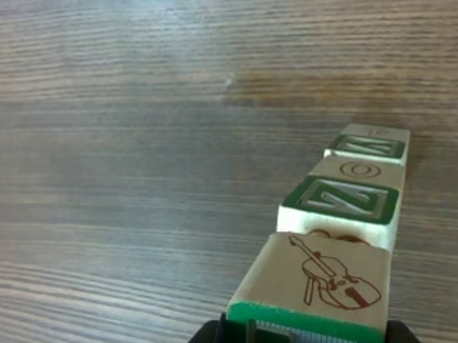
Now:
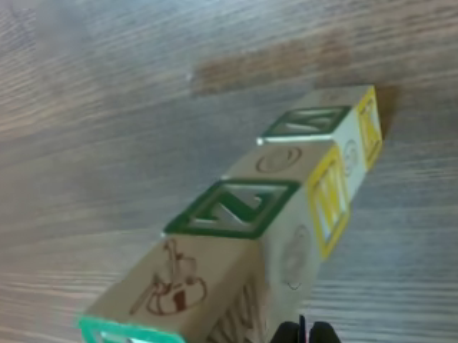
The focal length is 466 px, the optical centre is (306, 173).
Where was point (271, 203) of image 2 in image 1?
[380, 201]
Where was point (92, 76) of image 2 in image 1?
[118, 59]
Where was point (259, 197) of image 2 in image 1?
[365, 195]
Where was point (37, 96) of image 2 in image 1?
[43, 64]
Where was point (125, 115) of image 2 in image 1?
[141, 105]
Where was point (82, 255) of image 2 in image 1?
[26, 244]
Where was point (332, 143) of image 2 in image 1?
[402, 167]
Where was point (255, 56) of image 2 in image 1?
[303, 80]
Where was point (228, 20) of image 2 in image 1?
[287, 41]
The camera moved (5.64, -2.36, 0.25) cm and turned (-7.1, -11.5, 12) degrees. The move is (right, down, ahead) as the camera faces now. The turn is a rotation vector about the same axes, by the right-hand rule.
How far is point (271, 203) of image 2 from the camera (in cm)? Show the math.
Same point in image 1: (380, 201)
Lens distortion: small
With the camera's turn undone = (380, 201) rotated by (7.1, 11.5, -12) degrees = (478, 116)
Disparity in x = 478 − 271 = 207 px
Pixels from centre = 478 − 306 = 172 px
Depth = (focal length × move right − pixels from centre × move ahead) / disparity = (466 × 5.64 − 172 × 0.25) / 207 = (2628.24 − 43) / 207 = 2585.24 / 207 = 12.5 cm
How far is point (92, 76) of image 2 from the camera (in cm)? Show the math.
Same point in image 1: (118, 59)
Lens distortion: small
With the camera's turn undone = (118, 59) rotated by (7.1, 11.5, -12) degrees = (191, 37)
Disparity in x = 191 − 92 = 99 px
Pixels from centre = 191 − 306 = -115 px
Depth = (focal length × move right − pixels from centre × move ahead) / disparity = (466 × 5.64 − (-115) × 0.25) / 99 = (2628.24 − (-28.75)) / 99 = 2656.99 / 99 = 26.8 cm
